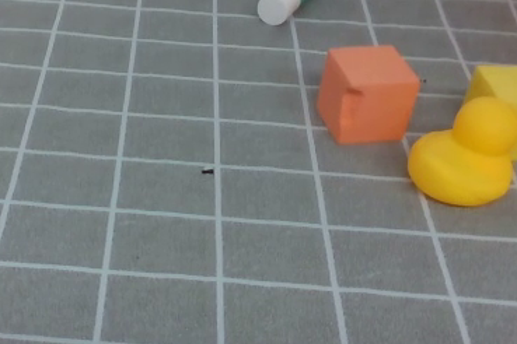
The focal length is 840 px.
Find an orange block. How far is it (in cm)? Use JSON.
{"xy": [369, 84], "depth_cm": 42.1}
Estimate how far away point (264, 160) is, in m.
0.432
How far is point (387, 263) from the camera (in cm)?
37.7
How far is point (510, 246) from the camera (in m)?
0.389
